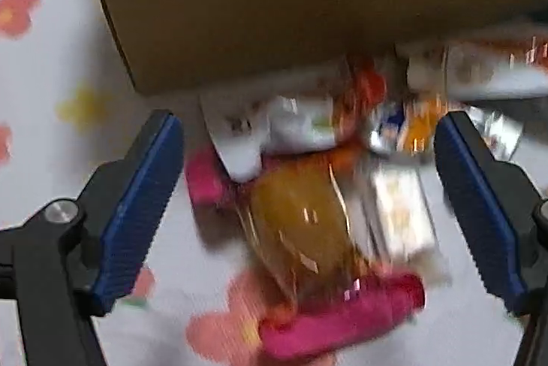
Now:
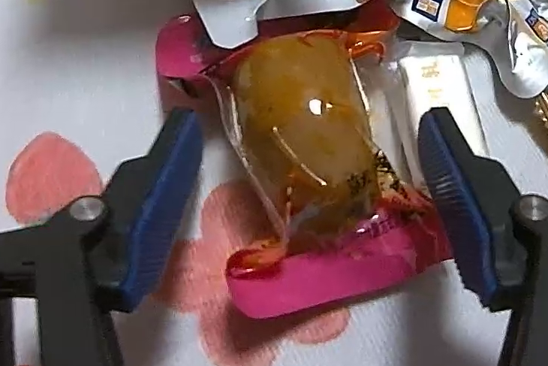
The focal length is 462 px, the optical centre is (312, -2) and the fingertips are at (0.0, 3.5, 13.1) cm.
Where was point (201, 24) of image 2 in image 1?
[219, 159]
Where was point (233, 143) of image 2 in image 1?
[253, 245]
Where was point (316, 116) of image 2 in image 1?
[307, 220]
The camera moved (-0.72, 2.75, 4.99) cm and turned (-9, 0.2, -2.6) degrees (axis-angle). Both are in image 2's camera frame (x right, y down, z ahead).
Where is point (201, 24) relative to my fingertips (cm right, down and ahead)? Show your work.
Same point in image 1: (219, 159)
Lens distortion: too large to triangulate
Depth ≈ 15.0 cm
Right of the camera = (x - centre x) * depth / focal length = (201 - 312) * 15.0 / 462 = -3.6 cm
Down from the camera = (y - centre y) * depth / focal length = (24 - (-2)) * 15.0 / 462 = 0.8 cm
Offset = (right, down, depth) - fingertips = (-3.6, 0.8, 15.0) - (0.0, 3.5, 13.1) = (-3.6, -2.7, 1.9) cm
Between the fingers? no
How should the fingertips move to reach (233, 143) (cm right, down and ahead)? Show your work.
Same point in image 1: (253, 245)
Lens distortion: too large to triangulate
Depth ≈ 11.8 cm
Right of the camera = (x - centre x) * depth / focal length = (233 - 312) * 11.8 / 462 = -2.0 cm
Down from the camera = (y - centre y) * depth / focal length = (143 - (-2)) * 11.8 / 462 = 3.7 cm
Offset = (right, down, depth) - fingertips = (-2.0, 3.7, 11.8) - (0.0, 3.5, 13.1) = (-2.0, 0.2, -1.3) cm
Between the fingers? maybe
